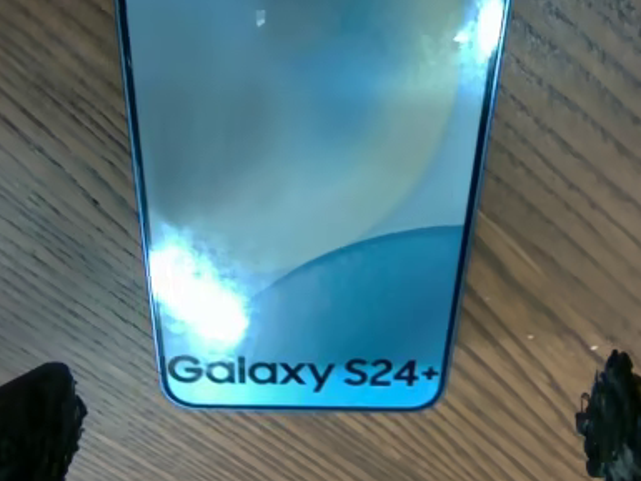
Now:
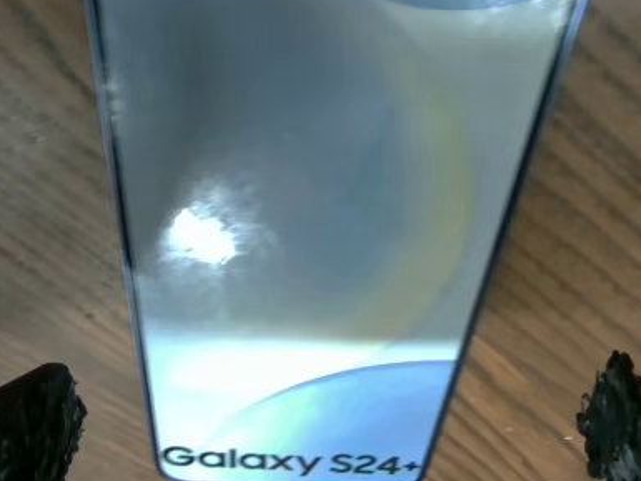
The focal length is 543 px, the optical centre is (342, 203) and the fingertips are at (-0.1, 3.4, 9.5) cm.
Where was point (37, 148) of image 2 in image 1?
[49, 6]
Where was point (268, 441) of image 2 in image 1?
[277, 346]
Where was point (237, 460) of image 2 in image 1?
[246, 372]
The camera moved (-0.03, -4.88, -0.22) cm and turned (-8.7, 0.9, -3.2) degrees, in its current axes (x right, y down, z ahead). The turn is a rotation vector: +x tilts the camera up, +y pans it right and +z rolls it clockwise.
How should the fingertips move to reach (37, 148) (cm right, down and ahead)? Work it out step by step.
Same point in image 1: (49, 6)
Lens distortion: small
With the camera's turn undone = (49, 6) rotated by (8.7, -0.9, 3.2) degrees = (30, -114)
Disparity in y = -114 − 148 = -262 px
Pixels from centre = -114 − 203 = -317 px
Depth = (focal length × move down − pixels from centre × move ahead) ÷ disparity = (543 × (-4.88) − (-317) × (-0.22)) ÷ (-262) = (-2649.84 − 69.74) ÷ (-262) = -2719.58 ÷ (-262) = 10.4 cm
Right of the camera = (x − centre x) × depth ÷ focal length = (37 − 342) × 10.4 ÷ 543 = -5.8 cm
Down from the camera = (y − centre y) × depth ÷ focal length = (148 − 203) × 10.4 ÷ 543 = -1.1 cm
Offset = (right, down, depth) − fingertips = (-5.8, -1.1, 10.4) − (-0.1, 3.4, 9.5) = (-5.7, -4.5, 0.9) cm
Between the fingers? no
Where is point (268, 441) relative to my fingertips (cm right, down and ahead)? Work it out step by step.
Same point in image 1: (277, 346)
Lens distortion: small
With the camera's turn undone = (277, 346) rotated by (8.7, -0.9, 3.2) degrees = (265, 257)
Disparity in y = 257 − 441 = -184 px
Pixels from centre = 257 − 203 = 54 px
Depth = (focal length × move down − pixels from centre × move ahead) ÷ disparity = (543 × (-4.88) − 54 × (-0.22)) ÷ (-184) = (-2649.84 − (-11.88)) ÷ (-184) = -2637.96 ÷ (-184) = 14.3 cm
Right of the camera = (x − centre x) × depth ÷ focal length = (268 − 342) × 14.3 ÷ 543 = -1.9 cm
Down from the camera = (y − centre y) × depth ÷ focal length = (441 − 203) × 14.3 ÷ 543 = 6.3 cm
Offset = (right, down, depth) − fingertips = (-1.9, 6.3, 14.3) − (-0.1, 3.4, 9.5) = (-1.8, 2.9, 4.8) cm
Between the fingers? no
